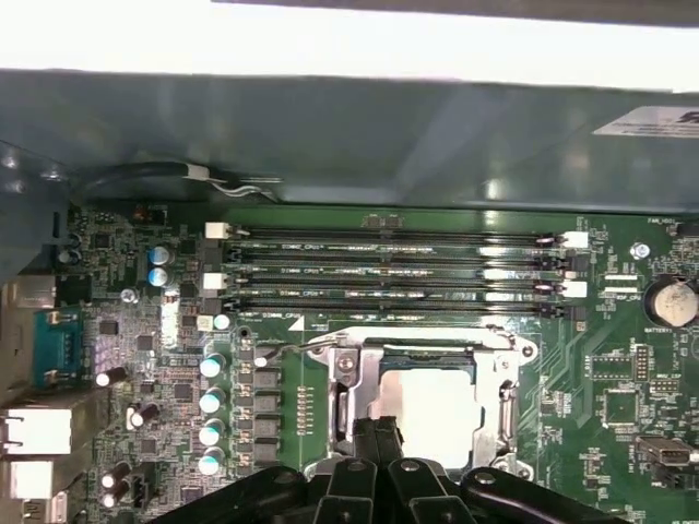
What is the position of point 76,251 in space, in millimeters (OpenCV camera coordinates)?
(-118, -7, 187)

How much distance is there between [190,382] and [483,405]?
0.129 metres

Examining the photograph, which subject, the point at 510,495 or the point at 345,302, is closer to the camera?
the point at 510,495

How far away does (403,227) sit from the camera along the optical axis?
192 millimetres

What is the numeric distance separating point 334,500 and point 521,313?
0.133 m

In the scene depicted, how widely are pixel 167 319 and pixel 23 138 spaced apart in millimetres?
98

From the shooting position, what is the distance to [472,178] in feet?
0.463

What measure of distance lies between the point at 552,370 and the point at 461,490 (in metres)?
0.113

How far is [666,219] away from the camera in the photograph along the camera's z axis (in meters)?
0.199

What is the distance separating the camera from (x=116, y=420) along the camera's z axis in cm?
18.8

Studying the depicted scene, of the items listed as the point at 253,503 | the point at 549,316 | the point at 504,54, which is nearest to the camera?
the point at 504,54

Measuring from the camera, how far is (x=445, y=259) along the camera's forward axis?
7.58 inches

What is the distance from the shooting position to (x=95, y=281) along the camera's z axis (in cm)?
18.8

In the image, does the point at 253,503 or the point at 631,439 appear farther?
the point at 631,439

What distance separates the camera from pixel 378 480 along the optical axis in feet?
0.363

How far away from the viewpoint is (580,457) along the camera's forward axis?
0.197 metres

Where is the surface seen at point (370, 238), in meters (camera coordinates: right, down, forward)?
(0.010, -0.013, 0.191)

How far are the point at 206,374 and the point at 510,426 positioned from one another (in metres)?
0.133

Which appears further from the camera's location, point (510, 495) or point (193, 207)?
point (193, 207)

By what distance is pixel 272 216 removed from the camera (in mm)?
191

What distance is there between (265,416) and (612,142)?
0.528ft

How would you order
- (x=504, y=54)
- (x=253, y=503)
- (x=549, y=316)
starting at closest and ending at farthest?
(x=504, y=54), (x=253, y=503), (x=549, y=316)

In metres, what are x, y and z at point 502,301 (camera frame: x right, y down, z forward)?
(0.069, 0.015, 0.193)
